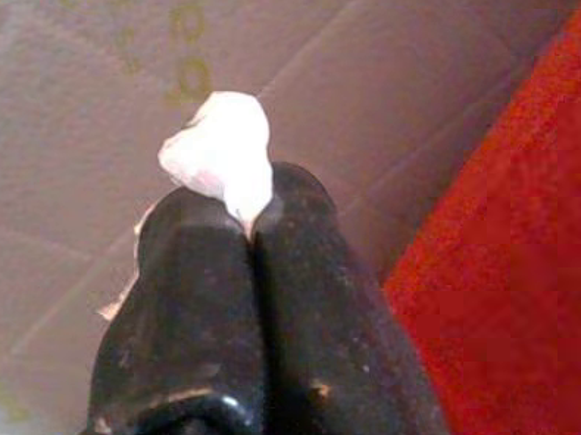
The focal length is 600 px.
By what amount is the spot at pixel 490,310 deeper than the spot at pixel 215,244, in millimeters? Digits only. 170
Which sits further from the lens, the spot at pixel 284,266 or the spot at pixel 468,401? spot at pixel 468,401
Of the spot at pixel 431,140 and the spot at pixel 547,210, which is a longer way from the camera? spot at pixel 431,140
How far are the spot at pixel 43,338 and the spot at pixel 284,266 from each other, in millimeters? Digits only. 319
